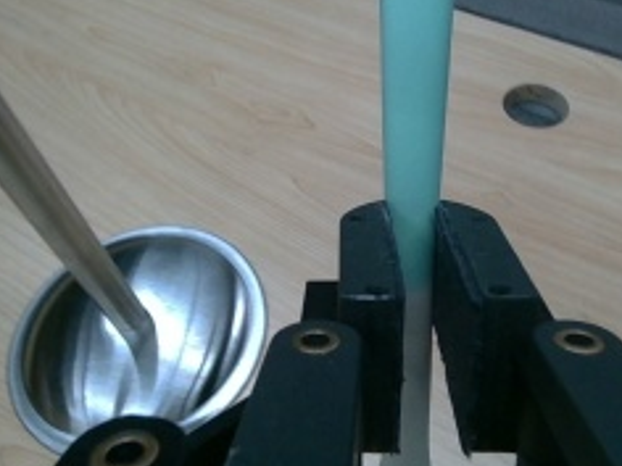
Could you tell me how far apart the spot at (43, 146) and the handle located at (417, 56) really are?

43 cm

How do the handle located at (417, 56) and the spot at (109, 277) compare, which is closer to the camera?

the handle located at (417, 56)

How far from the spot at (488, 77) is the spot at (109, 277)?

32 cm

